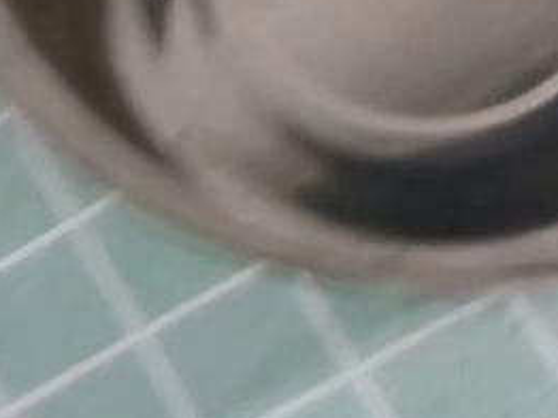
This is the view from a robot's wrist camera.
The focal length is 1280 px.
(1) Compute the depth of point (405,124) in camera coordinates. Answer in centimeters. Answer in JSON.
Solution: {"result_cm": 37.8}
(2) So is point (99,227) further from the camera than 70 cm, would you say? Answer in JSON.
Solution: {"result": false}
(3) what depth is point (533,1) at
Answer in centimeters. Answer in JSON.
Solution: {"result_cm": 38.1}
(4) what depth is point (141,218) at
Answer in centimeters. Answer in JSON.
Solution: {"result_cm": 38.9}
(5) what is distance of point (548,41) to the camera
Answer in centimeters. Answer in JSON.
Solution: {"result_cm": 37.8}
(6) Compute the depth of point (407,103) in camera coordinates. Answer in centimeters. Answer in JSON.
Solution: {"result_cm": 37.9}
(7) What's the 3D distance point (405,124) to point (533,1) in centimeters? Answer in JSON.
Solution: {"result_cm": 4.9}
